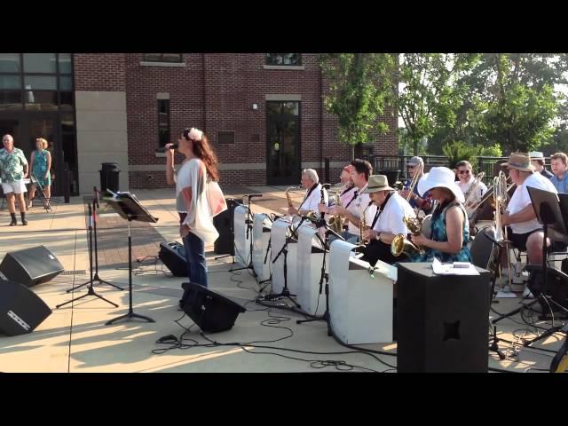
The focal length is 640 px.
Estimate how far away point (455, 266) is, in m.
4.58
